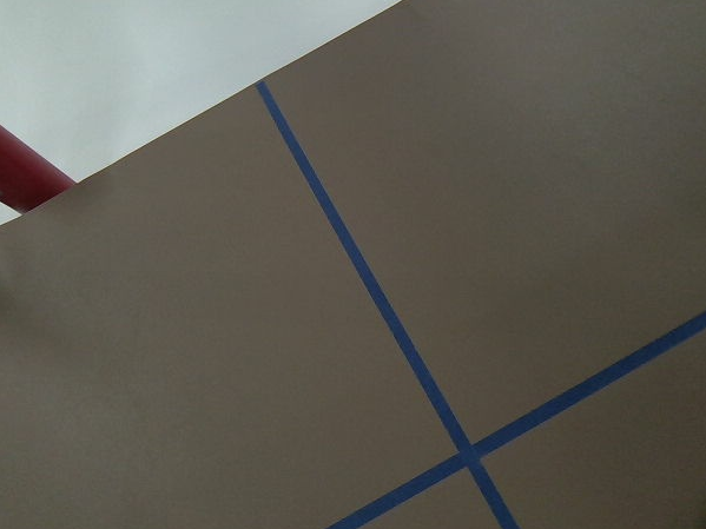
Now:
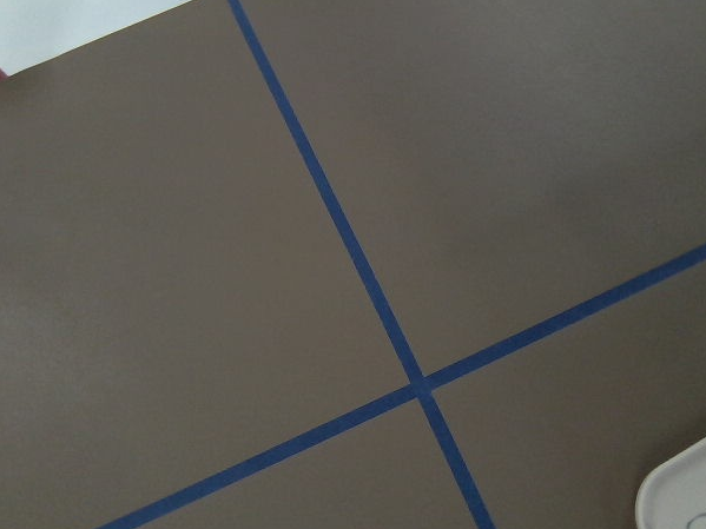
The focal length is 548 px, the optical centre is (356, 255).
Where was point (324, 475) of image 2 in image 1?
out of view
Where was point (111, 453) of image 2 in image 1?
out of view
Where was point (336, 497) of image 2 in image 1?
out of view
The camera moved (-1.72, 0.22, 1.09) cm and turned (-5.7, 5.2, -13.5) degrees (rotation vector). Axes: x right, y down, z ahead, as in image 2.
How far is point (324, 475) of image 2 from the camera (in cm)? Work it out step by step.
In image 1: out of view, so can't triangulate
Depth by eye ≈ 37.4 cm
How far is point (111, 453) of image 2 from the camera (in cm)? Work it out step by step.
In image 1: out of view, so can't triangulate
Depth by eye ≈ 38.4 cm
